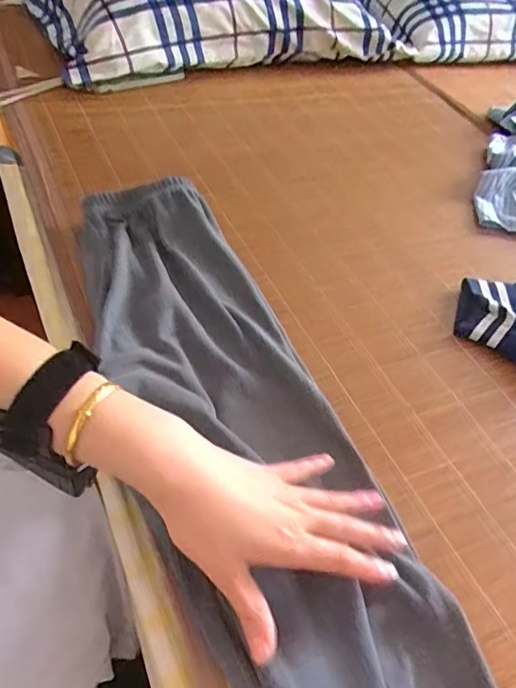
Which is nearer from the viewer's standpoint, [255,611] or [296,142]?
[255,611]

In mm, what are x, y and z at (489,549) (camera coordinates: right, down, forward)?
(181, 160, 423)

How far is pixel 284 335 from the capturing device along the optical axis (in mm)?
556

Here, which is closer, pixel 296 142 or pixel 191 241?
pixel 191 241

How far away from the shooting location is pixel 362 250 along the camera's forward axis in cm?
70.3

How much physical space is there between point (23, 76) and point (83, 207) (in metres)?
0.400

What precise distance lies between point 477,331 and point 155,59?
691 millimetres

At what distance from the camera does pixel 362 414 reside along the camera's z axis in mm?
506

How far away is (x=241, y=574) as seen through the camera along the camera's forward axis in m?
0.337

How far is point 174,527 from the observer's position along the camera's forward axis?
0.337 m

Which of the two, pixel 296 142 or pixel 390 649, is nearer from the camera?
pixel 390 649

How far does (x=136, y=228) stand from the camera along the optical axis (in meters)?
0.645

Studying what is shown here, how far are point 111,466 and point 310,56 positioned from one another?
949 mm

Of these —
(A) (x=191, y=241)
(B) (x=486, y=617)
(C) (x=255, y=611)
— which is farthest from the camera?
(A) (x=191, y=241)

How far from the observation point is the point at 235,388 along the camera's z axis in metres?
0.506

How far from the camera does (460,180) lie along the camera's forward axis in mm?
823

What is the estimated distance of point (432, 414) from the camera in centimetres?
51.3

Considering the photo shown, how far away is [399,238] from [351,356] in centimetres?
24.7

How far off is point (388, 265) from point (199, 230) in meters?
0.235

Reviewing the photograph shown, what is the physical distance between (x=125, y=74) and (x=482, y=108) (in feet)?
2.073

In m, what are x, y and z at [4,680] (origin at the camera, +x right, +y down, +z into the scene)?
(-0.167, 0.223, 0.375)

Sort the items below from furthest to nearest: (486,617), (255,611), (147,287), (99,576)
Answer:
1. (147,287)
2. (99,576)
3. (486,617)
4. (255,611)

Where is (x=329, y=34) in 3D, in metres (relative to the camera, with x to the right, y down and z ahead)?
(0.131, -0.561, 1.030)
